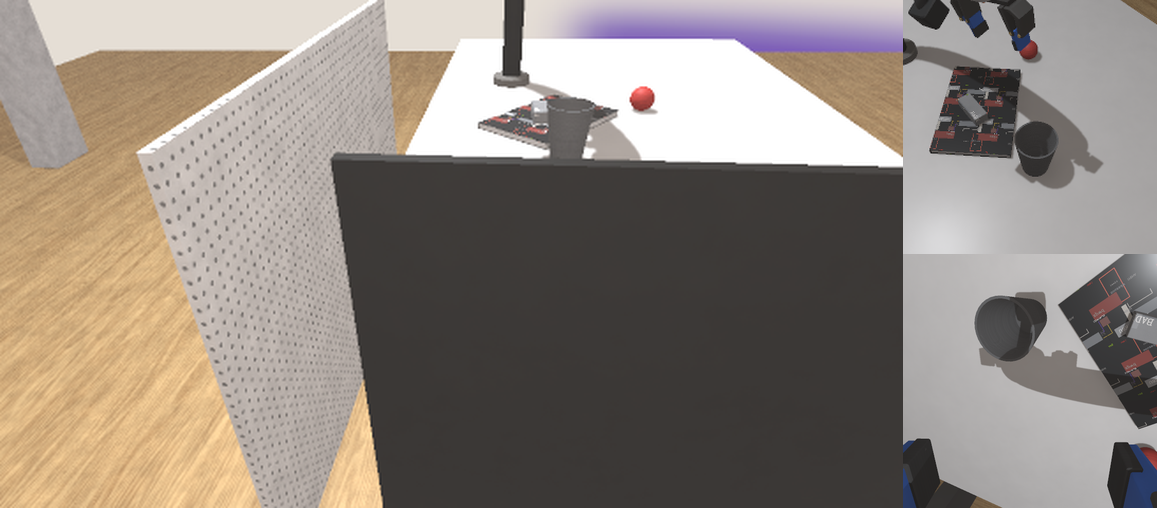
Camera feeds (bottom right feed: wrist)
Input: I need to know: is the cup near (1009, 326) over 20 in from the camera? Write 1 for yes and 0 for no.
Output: 0
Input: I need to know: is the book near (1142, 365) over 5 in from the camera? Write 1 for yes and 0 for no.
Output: 1
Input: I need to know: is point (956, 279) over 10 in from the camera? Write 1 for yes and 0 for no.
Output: 1
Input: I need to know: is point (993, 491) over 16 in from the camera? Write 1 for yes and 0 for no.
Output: 1
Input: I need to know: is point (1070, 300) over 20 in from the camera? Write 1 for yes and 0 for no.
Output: 0
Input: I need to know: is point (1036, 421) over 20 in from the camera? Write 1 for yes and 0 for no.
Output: 0
